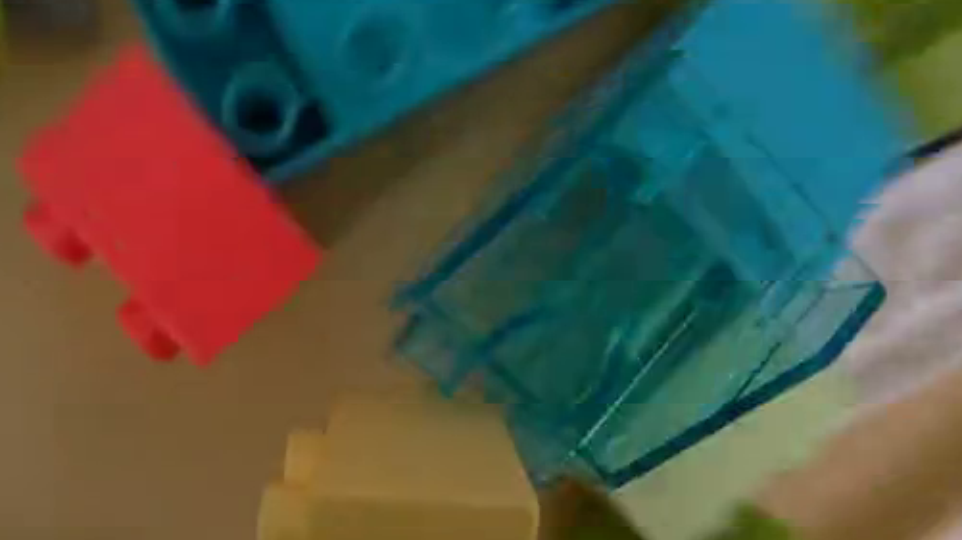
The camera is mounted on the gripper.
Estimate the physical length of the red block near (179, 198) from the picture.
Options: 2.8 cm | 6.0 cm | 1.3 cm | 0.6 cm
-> 2.8 cm
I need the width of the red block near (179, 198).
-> 1.7 cm.
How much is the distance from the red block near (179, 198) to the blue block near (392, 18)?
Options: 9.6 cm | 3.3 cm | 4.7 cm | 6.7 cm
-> 3.3 cm
